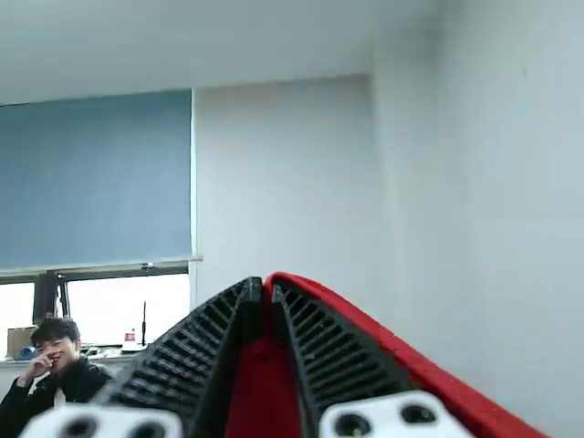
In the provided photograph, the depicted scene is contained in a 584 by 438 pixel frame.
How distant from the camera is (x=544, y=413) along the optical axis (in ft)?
4.677

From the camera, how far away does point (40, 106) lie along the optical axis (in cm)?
284.3

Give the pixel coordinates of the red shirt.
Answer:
(257, 401)

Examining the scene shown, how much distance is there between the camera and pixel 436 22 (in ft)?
7.037

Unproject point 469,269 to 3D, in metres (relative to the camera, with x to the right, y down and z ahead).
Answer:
(0.867, 0.253, 1.917)

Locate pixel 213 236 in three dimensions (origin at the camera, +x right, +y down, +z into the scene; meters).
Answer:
(-0.390, 0.128, 2.408)

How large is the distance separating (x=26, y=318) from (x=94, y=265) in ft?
1.935

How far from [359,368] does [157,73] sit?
8.748ft

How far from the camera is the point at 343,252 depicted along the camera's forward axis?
2285mm

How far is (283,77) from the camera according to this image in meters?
2.527

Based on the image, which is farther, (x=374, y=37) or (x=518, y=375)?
(x=374, y=37)

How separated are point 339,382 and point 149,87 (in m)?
2.783

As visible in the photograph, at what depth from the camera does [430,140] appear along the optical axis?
6.919ft

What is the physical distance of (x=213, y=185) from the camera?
2.492 m

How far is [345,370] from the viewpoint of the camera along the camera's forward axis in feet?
0.294

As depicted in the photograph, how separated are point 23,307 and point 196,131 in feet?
5.088

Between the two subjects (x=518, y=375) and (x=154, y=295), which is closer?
(x=518, y=375)

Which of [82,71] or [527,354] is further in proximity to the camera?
[82,71]
